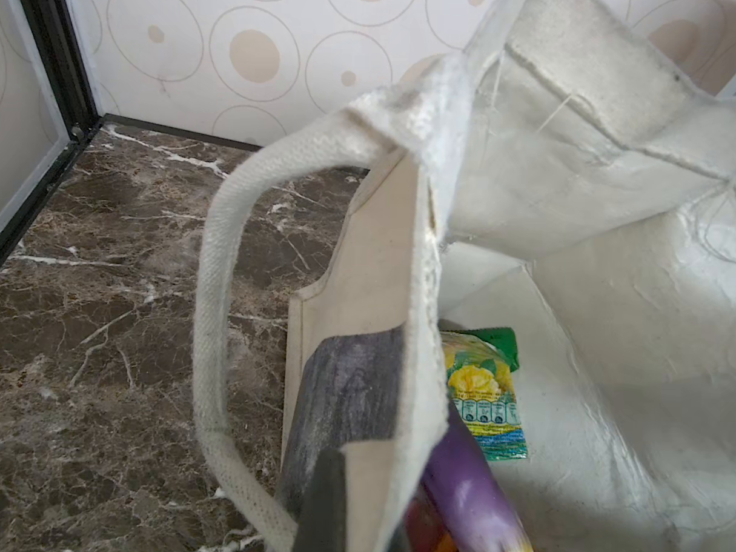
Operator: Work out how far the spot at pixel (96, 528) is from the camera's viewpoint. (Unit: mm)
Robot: The estimated depth of the spot at pixel (96, 528) from the camera is 272 millimetres.
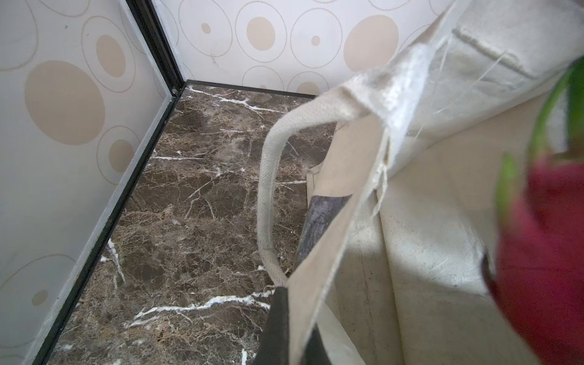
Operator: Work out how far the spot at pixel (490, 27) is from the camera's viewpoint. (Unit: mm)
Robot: The estimated depth of the spot at pixel (490, 27) from the camera is 95 millimetres.
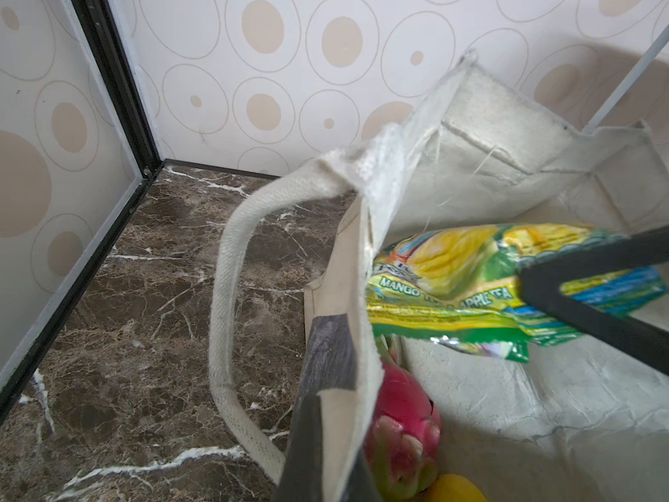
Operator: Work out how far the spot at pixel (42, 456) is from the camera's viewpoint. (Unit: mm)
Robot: The estimated depth of the spot at pixel (42, 456) from the camera is 241 millimetres.
